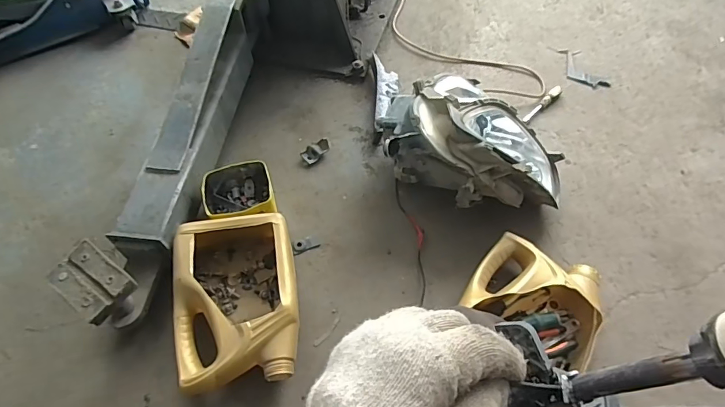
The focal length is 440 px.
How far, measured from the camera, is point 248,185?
92.3 cm

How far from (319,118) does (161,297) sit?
55.8cm

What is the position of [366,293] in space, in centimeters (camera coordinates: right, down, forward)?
(0.7, 17.1, 83.5)

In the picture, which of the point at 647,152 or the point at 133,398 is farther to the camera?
the point at 647,152

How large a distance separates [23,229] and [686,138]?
1.503m

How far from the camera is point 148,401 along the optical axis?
715mm

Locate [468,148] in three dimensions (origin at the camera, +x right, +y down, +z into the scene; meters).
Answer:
(0.190, -0.100, 0.802)

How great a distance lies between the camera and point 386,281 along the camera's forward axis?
33.39 inches

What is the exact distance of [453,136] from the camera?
2.656ft

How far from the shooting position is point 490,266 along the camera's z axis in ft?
2.617

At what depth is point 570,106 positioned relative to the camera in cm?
112.2

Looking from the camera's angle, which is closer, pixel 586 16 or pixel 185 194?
pixel 185 194

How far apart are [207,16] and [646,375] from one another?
3.583 feet

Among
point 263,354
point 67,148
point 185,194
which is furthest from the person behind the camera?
point 67,148

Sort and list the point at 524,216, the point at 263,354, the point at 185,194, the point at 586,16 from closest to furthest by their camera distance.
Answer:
the point at 263,354, the point at 185,194, the point at 524,216, the point at 586,16

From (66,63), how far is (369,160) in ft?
3.164

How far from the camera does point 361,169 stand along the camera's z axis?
1000mm

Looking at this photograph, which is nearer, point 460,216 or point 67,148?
point 460,216

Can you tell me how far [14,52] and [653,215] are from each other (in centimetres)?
170.8

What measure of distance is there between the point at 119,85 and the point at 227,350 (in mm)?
880

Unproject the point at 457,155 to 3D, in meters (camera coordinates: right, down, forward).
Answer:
(0.172, -0.089, 0.807)

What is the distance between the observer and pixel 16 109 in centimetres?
111.9

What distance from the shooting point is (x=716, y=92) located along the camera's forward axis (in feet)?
3.799
